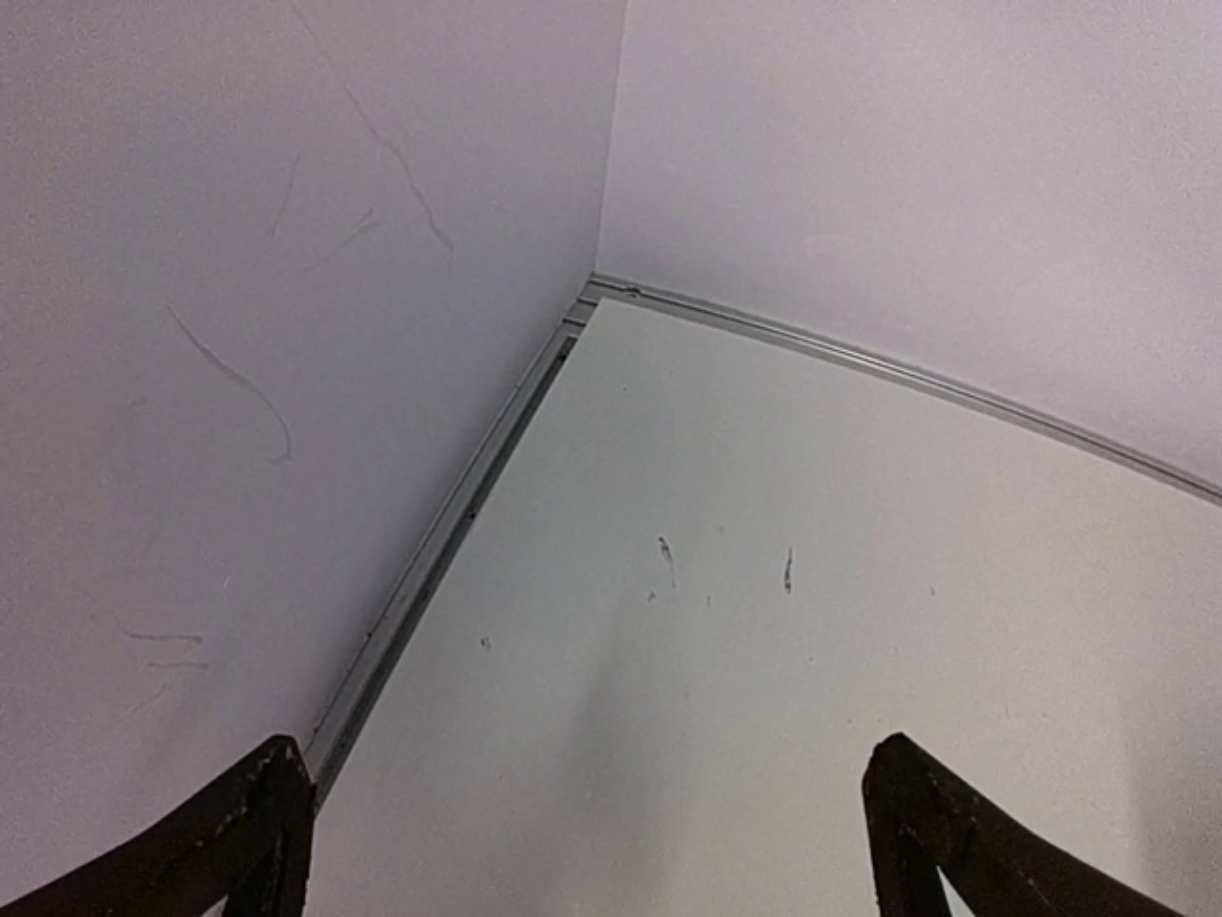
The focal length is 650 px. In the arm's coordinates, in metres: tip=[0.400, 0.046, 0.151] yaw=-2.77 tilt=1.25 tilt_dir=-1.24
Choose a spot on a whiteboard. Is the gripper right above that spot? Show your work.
Whiteboard: at (631, 717)
Where the gripper would land: (546, 889)
Offset right in the image: about 0.031 m
Offset up in the image: about 0.073 m
Image right, in the arm's axes = (cos(yaw), sin(yaw)) = (cos(-2.77), sin(-2.77)) = (-0.932, -0.363)
Image up, in the arm's axes = (-sin(yaw), cos(yaw)) = (0.363, -0.932)
Move = offset right * image right + offset up * image up = 0.031 * (-0.932, -0.363) + 0.073 * (0.363, -0.932) = (-0.002, -0.079) m
Goal = tip + move = (0.400, 0.046) + (-0.002, -0.079) = (0.398, -0.033) m
Distance to move = sqrt((-0.002)^2 + (-0.079)^2) = 0.079 m
Lined up (within 0.02 m)? 0.079 >= 0.02, so no
